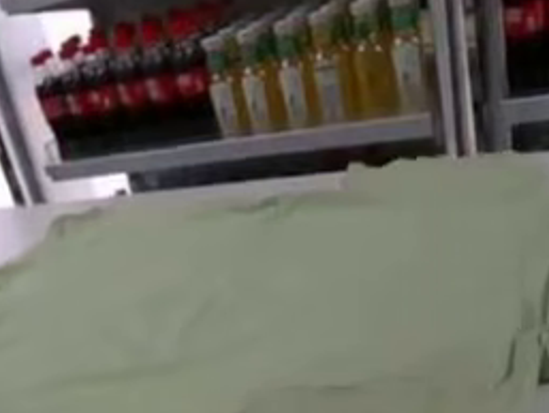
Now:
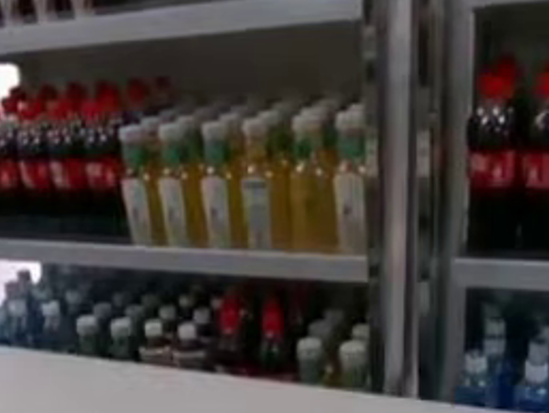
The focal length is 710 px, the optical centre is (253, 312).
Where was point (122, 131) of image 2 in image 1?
[204, 42]
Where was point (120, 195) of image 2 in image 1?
[209, 98]
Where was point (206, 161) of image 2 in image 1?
[279, 56]
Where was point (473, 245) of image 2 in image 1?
[514, 88]
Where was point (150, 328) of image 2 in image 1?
hidden
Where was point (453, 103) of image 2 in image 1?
out of view
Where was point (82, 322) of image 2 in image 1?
hidden
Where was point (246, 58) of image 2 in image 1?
out of view
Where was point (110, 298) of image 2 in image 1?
hidden
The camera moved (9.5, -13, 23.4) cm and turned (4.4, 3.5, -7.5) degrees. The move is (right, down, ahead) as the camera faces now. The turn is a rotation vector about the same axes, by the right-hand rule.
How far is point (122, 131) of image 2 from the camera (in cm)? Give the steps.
Match in image 1: (204, 42)
Lens distortion: small
Without the rotation = (204, 42) rotated by (-4.4, -3.5, 7.5) degrees = (194, 95)
Disparity in x = 194 - 122 = 72 px
Pixels from centre = 194 - 253 = -59 px
Depth = (focal length × move right - pixels from centre × move ahead) / disparity = (710 × 9.5 - (-59) × 23.4) / 72 = (6745 - (-1380.6)) / 72 = 8125.6 / 72 = 112.9 cm
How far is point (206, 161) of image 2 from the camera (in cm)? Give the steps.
Match in image 1: (279, 56)
Lens distortion: small
Without the rotation = (279, 56) rotated by (-4.4, -3.5, 7.5) degrees = (264, 119)
Disparity in x = 264 - 206 = 58 px
Pixels from centre = 264 - 253 = 11 px
Depth = (focal length × move right - pixels from centre × move ahead) / disparity = (710 × 9.5 - 11 × 23.4) / 58 = (6745 - 257.4) / 58 = 6487.6 / 58 = 111.9 cm
